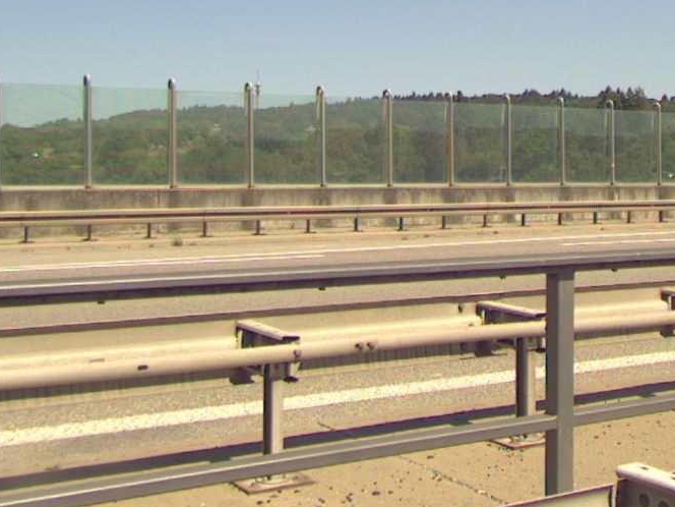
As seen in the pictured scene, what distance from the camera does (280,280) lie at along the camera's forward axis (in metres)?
13.2

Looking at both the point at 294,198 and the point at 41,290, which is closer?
the point at 41,290

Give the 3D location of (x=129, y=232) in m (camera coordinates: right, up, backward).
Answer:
(-4.53, 0.46, -22.23)

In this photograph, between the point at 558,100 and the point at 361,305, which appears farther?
the point at 558,100

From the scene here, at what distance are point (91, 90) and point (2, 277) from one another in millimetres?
9915

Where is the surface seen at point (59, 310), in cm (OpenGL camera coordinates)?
(-291, -56, -1082)

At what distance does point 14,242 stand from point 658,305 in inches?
674

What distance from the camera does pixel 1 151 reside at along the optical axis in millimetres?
22351

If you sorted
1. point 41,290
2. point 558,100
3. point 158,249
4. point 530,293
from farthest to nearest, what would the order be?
point 558,100, point 158,249, point 41,290, point 530,293

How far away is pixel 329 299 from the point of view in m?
11.0

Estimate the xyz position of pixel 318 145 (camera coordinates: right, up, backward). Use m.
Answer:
(-0.48, 2.72, -26.11)

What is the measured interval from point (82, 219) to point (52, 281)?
10.0 meters

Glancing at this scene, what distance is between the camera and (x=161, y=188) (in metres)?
23.8

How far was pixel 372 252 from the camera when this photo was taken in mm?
17323

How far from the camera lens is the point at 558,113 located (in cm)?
2941

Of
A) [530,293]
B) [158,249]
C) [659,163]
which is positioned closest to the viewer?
[530,293]

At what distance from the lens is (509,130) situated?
2861 cm

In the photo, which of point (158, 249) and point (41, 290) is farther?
point (158, 249)

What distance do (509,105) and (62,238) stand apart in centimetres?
1371

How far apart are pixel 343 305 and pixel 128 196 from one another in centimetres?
1381

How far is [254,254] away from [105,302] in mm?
6528

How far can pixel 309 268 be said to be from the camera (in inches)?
587

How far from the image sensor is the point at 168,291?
12.2m
